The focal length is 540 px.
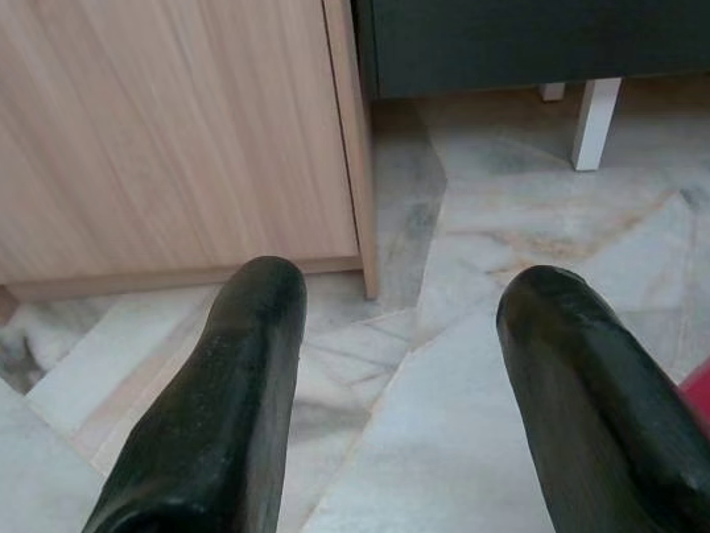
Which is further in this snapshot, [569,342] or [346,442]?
[346,442]

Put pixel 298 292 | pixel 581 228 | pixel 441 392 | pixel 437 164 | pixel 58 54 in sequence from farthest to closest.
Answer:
pixel 437 164 > pixel 581 228 > pixel 441 392 > pixel 58 54 > pixel 298 292

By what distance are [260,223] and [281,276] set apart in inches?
23.11

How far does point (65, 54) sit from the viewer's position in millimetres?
516

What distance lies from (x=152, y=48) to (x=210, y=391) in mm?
531

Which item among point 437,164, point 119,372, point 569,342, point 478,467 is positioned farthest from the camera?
point 437,164

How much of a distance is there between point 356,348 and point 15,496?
1.463 ft

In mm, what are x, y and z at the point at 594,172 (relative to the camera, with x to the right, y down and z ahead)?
(423, -168, 935)

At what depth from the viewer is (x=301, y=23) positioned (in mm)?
493

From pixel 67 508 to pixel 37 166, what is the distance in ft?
1.30

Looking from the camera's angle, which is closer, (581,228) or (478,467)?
(478,467)

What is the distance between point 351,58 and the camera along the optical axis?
1.902ft

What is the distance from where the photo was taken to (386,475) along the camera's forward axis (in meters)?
0.60

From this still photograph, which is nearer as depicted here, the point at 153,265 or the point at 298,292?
the point at 298,292

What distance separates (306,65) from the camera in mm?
524

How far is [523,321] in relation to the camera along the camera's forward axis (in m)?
0.10

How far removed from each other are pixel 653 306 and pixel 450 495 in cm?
39.6

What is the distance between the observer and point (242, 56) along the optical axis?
51.7 centimetres

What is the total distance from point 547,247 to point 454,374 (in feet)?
0.91

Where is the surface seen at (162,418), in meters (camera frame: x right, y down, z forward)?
(-0.022, 0.017, 0.060)

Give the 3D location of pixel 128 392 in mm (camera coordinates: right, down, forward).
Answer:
(-305, 169, 718)

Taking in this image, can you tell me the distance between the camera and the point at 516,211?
2.896 ft

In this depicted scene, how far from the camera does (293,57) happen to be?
51.8cm
